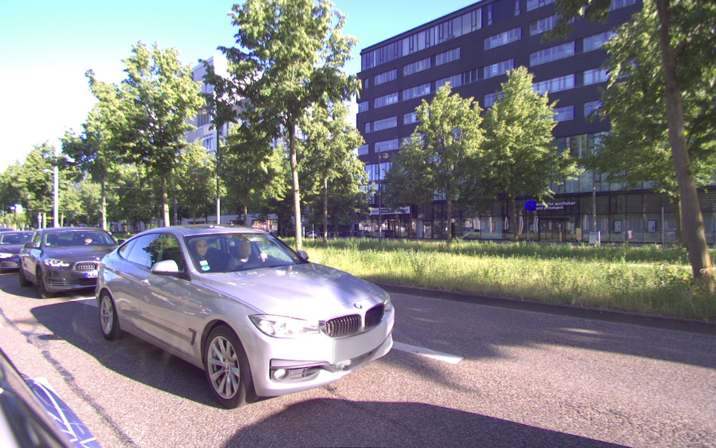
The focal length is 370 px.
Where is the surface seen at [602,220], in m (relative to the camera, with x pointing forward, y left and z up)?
(37.34, -25.09, 0.18)

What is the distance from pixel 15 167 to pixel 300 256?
5689cm

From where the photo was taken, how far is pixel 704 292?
5361 mm

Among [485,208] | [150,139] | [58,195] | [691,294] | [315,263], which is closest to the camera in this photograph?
[315,263]

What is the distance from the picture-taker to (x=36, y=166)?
38.5 m

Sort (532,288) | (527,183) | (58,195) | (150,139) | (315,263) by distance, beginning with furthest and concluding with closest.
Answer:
(58,195), (527,183), (150,139), (532,288), (315,263)

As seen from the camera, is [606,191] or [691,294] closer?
[691,294]

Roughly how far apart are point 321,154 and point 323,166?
0.92 meters

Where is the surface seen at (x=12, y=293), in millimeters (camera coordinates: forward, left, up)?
(8644, 7902, -1595)

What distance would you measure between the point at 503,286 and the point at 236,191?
97.4ft

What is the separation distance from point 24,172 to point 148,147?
39.7m

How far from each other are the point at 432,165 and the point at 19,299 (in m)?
18.4

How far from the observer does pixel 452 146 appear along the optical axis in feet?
64.9

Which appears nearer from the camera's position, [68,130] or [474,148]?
[474,148]

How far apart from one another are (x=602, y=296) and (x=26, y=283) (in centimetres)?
1313

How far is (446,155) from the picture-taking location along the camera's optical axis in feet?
67.9

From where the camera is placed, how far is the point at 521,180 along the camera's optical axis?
27.9 meters

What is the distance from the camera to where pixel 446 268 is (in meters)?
8.11

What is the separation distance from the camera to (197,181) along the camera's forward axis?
137 ft

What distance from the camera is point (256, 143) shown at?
12477 millimetres

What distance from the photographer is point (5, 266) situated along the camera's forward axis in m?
12.3

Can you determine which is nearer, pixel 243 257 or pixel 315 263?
pixel 315 263

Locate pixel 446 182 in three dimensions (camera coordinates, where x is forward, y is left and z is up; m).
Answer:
(21.09, -5.35, 2.24)
